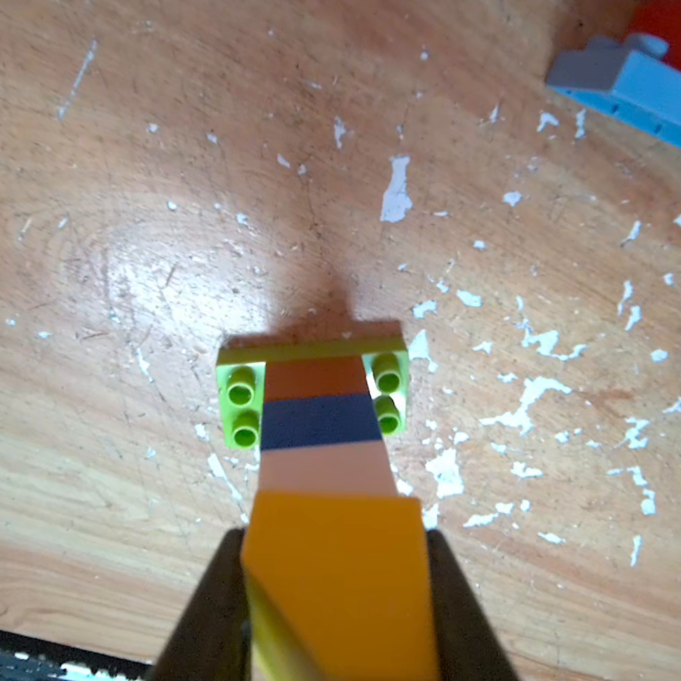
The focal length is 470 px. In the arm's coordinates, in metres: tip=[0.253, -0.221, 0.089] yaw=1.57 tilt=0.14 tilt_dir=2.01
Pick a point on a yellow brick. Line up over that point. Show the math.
Yellow brick: pixel (339, 592)
Going straight down, the gripper lands at: (313, 441)
Gap right in the image ≈ 0.000 m
Gap up in the image ≈ 0.014 m (as if seen from straight overhead; perspective puts the point's pixel below the landing spot)
Image right, in the arm's axes = (cos(yaw), sin(yaw)) = (cos(1.57), sin(1.57)) = (0.001, 1.000)
Image up, in the arm's axes = (-sin(yaw), cos(yaw)) = (-1.000, 0.001)
Move = gap right × image right + gap up × image up = 0.000 × (0.001, 1.000) + 0.014 × (-1.000, 0.001) = (-0.014, 0.000) m
Goal = tip + move = (0.253, -0.221) + (-0.014, 0.000) = (0.239, -0.221) m
Length of the move = √((-0.014)² + 0.000²) = 0.014 m
Lined up to begin with (within 0.02 m)? 0.014 < 0.02, so yes
